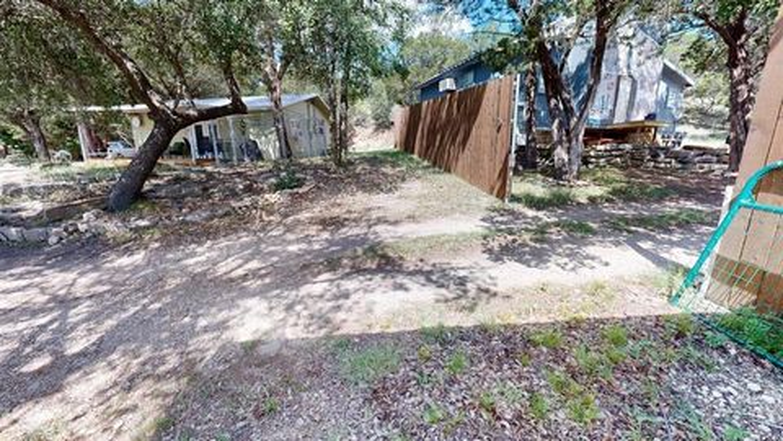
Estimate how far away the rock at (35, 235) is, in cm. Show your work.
Edge pixels: (23, 235), (47, 233)
Actual span ~ 36.1 cm
Span in the image = sqrt((47 - 23)**2 + (235 - 233)**2) = 24 px
Focal length ~ 360 px
Distance from the camera = focal length * actual span / span in the image = 360 * 36.1 / 24 = 541.5 cm
